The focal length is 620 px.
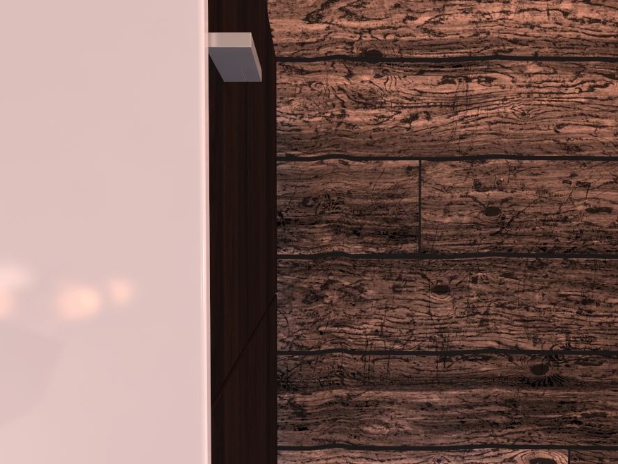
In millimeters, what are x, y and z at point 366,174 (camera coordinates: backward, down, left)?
(-1233, -112, -113)

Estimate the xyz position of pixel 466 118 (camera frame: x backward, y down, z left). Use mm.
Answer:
(-1238, -221, -310)

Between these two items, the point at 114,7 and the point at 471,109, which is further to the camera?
the point at 471,109

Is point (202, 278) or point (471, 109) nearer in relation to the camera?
point (202, 278)

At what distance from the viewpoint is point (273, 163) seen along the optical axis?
0.91 metres

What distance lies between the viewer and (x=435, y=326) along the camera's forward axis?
48.5 inches

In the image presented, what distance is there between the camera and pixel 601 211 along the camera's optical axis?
123cm

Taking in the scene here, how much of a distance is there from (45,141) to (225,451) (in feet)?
0.69

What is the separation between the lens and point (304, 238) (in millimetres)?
1230

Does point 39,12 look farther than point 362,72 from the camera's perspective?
No

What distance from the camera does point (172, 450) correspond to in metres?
0.30

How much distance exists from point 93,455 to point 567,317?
1.12 meters

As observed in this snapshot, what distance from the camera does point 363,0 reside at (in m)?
1.25

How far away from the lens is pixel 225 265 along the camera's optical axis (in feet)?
1.25

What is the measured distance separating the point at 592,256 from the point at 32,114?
1.17 meters

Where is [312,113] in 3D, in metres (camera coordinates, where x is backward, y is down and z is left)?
(-1.24, -0.23, -0.01)

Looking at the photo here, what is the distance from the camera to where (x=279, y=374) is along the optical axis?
1.24m

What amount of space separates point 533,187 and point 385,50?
397 millimetres

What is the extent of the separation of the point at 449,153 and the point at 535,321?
375 millimetres

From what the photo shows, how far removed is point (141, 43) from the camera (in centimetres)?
30

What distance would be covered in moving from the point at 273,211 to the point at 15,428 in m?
0.62
